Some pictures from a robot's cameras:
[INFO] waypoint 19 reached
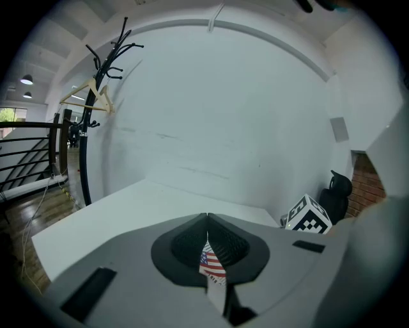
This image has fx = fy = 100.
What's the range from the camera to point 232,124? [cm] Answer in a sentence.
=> It's 49.3 cm away.
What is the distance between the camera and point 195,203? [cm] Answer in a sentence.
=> I'd say 44.8 cm.
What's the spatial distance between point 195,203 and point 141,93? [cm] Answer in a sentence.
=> The distance is about 75.0 cm.
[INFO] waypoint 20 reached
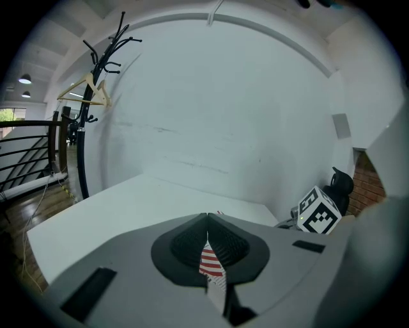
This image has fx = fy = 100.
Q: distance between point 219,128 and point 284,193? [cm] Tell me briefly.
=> roughly 59.0 cm
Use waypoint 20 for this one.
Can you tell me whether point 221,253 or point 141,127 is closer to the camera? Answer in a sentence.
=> Point 221,253 is in front.
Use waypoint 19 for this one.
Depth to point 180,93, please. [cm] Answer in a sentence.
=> The depth is 47.5 cm.
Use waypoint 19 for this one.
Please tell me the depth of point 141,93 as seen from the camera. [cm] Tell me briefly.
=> Estimated at 47.5 cm.
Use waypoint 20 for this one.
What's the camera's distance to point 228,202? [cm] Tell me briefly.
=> Estimated at 47.5 cm.
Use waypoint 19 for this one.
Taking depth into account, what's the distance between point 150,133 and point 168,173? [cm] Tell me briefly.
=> Just about 26.3 cm.
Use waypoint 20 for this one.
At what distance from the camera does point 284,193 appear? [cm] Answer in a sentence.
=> The camera is 53.2 cm from point 284,193.
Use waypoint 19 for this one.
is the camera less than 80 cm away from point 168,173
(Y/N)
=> Y.
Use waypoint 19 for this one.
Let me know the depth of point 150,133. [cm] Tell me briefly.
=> Roughly 50.9 cm from the viewpoint.
